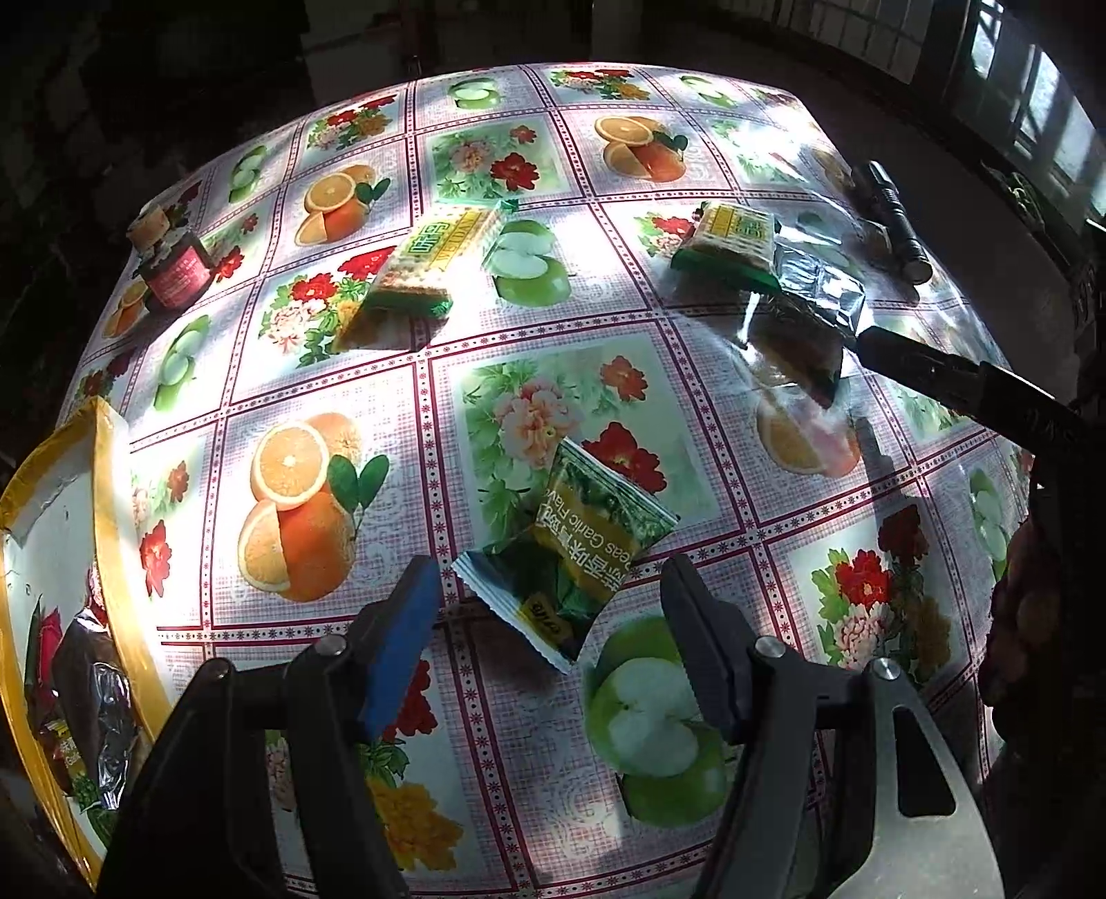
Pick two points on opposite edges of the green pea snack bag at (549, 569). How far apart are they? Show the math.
Physical size ≈ 6.7 cm
Edges: (507, 621), (624, 477)
Size in pixels = sqrt((624 - 507)^2 + (621 - 477)^2) = 186 px
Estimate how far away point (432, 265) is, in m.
0.20
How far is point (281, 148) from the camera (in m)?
0.28
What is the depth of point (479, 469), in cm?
17.3
